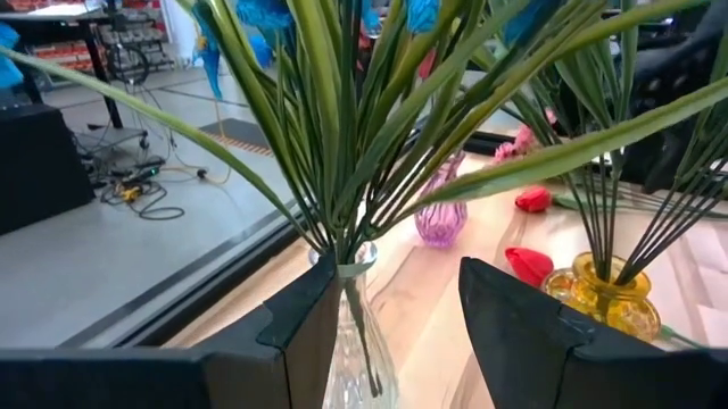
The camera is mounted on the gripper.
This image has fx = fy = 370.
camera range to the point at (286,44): 0.12 metres
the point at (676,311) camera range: 0.34 metres
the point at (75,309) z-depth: 1.47 metres
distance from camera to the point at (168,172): 2.58 metres
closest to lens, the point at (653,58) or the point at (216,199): The point at (653,58)
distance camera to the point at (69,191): 2.08 metres
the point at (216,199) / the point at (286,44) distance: 2.33 metres
